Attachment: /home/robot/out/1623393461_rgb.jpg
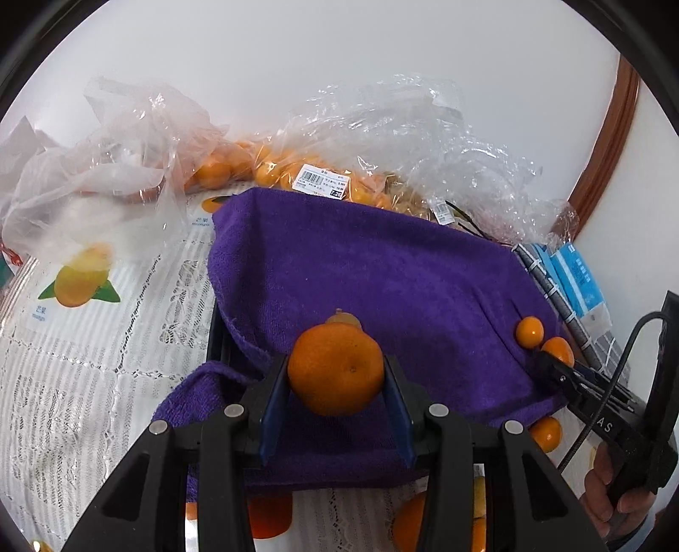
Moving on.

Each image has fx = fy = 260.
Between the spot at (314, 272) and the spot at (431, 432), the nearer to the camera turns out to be the spot at (431, 432).
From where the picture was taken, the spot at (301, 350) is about 4.1 inches away.
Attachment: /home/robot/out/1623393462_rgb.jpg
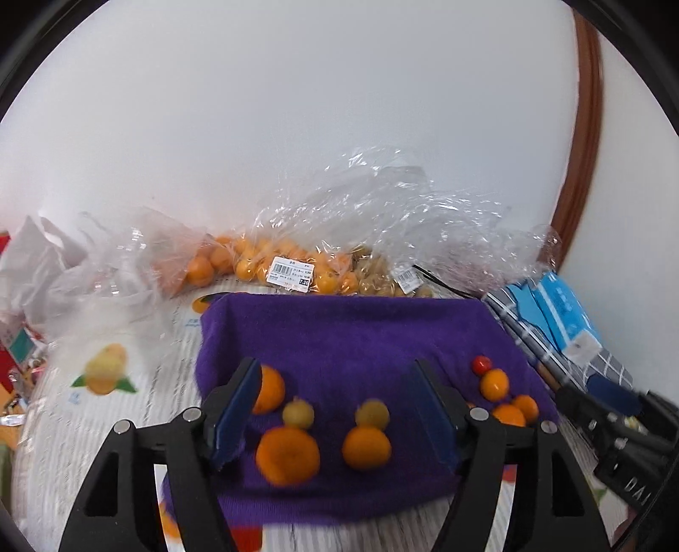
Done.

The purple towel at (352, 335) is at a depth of 11.2 inches.
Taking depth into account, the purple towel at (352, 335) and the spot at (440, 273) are 7.0 inches apart.
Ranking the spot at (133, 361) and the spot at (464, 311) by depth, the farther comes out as the spot at (464, 311).
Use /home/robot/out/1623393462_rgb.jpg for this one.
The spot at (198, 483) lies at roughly 1.8 inches from the camera.
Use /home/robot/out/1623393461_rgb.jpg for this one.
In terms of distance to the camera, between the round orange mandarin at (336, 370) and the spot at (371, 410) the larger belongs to the spot at (371, 410).
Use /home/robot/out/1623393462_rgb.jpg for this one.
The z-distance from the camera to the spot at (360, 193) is 14.7 inches.
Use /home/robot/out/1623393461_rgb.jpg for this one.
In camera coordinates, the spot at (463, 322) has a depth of 8.4 inches.
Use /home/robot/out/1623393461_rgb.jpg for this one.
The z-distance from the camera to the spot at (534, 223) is 16.3 inches.
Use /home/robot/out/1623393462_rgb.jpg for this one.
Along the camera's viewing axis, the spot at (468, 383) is 9.5 inches out.
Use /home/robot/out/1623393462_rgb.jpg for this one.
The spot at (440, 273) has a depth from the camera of 14.5 inches.
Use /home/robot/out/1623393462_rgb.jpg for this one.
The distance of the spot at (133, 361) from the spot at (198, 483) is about 9.2 inches.
